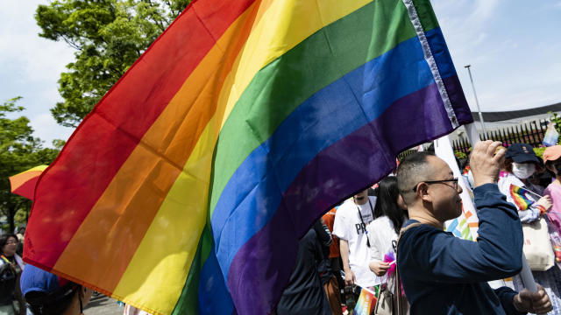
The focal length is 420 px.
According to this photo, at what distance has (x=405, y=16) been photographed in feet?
7.91

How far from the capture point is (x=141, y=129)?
2.46m

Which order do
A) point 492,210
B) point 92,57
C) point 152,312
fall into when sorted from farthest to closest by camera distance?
point 92,57, point 152,312, point 492,210

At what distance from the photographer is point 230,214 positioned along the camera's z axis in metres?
2.35

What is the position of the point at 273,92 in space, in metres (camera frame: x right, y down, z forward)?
(-0.04, -0.37, 2.37)

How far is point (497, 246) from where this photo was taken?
1885mm

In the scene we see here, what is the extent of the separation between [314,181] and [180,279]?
96 cm

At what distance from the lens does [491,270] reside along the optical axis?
189 centimetres

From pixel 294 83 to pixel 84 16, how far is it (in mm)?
18184

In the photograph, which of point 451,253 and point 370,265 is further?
point 370,265

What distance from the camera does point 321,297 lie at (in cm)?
426

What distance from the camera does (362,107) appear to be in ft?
8.02

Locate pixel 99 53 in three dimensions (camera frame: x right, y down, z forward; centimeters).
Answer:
(-765, -439, 1758)

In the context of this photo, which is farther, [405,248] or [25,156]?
[25,156]

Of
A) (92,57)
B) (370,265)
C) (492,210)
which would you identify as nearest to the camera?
(492,210)

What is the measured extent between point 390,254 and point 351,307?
11.5 ft

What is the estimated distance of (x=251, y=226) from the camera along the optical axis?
2250mm

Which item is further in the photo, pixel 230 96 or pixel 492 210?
pixel 230 96

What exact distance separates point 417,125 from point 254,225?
3.56ft

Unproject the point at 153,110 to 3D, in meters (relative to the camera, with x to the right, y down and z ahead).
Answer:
(-0.75, -0.28, 2.46)

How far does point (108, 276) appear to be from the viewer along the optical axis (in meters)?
2.36

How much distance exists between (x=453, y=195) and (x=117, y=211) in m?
1.91

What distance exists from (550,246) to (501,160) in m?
3.35
